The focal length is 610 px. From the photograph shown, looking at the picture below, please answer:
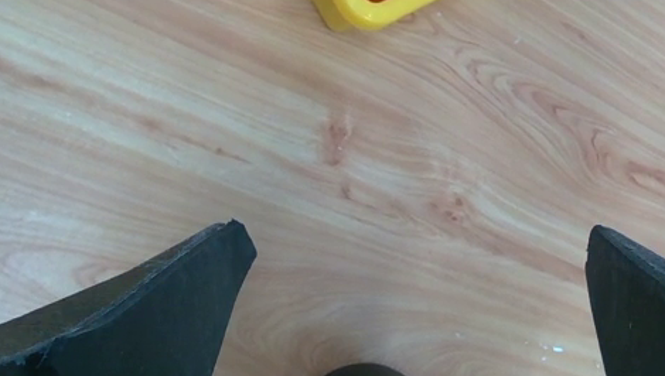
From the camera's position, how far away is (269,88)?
360 millimetres

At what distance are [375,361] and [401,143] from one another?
133mm

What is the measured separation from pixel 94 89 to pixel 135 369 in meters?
0.26

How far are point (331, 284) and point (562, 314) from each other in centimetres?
17.1

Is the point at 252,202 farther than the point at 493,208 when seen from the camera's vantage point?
No

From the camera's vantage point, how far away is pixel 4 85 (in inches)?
12.48

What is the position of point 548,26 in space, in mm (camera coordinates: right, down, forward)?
(161, -121, 435)

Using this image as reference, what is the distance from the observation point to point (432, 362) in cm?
37.5

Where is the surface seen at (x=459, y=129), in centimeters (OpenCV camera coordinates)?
(8.5, -3.9, 40.0)

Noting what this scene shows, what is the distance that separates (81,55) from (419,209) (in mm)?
207

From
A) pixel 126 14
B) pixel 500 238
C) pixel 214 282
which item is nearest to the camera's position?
pixel 214 282

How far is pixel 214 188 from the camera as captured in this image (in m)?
0.34

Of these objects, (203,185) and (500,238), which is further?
(500,238)

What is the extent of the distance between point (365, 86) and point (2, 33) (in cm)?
19.2

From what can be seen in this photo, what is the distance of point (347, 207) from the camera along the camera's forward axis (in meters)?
0.37

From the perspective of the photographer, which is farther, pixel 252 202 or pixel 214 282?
pixel 252 202

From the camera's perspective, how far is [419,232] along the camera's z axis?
1.254 ft

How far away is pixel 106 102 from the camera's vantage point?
33.2cm

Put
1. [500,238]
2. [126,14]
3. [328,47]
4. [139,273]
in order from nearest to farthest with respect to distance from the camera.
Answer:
[139,273] < [126,14] < [328,47] < [500,238]

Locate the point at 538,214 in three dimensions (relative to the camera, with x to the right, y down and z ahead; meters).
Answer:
(0.144, 0.018, 0.414)

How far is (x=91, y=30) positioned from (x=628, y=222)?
38.1 cm

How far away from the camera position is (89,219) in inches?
12.72

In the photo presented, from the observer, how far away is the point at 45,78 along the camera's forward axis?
32.3 centimetres
